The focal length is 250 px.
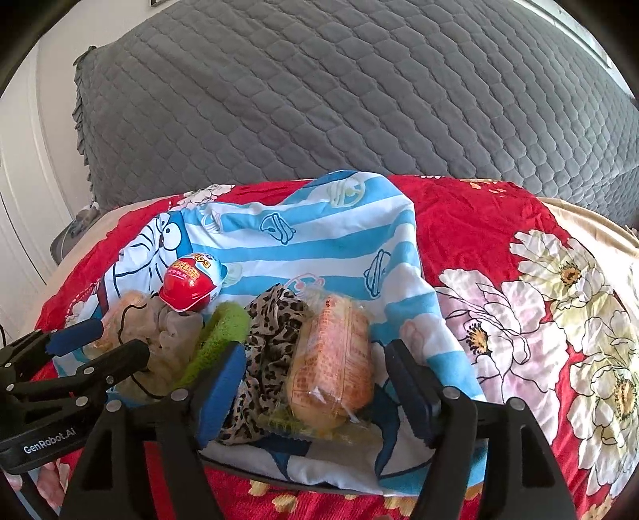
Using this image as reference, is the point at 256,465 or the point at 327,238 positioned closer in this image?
the point at 256,465

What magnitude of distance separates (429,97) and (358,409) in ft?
1.58

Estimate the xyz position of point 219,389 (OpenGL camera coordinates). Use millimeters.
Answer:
(-37, -41, -80)

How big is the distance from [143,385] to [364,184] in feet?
0.77

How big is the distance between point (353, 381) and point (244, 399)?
54 millimetres

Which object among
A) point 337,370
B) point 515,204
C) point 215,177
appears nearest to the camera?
point 337,370

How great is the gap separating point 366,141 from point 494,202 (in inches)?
9.78

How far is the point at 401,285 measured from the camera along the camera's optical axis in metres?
0.14

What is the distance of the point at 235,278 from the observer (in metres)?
0.22

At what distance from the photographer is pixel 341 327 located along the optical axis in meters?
0.13

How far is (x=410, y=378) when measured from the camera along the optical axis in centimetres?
8.1

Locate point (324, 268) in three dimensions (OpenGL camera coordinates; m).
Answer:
(0.005, 0.010, -0.215)

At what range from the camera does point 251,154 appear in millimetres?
424

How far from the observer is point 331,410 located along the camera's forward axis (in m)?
0.10

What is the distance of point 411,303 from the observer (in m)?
0.12

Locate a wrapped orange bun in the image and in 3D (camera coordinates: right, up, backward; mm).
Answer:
[332,360], at (6, -38, -110)

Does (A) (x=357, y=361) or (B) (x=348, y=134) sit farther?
(B) (x=348, y=134)

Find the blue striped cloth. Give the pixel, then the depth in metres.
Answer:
(320, 236), 0.224 metres

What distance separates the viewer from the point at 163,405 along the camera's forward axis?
0.211ft
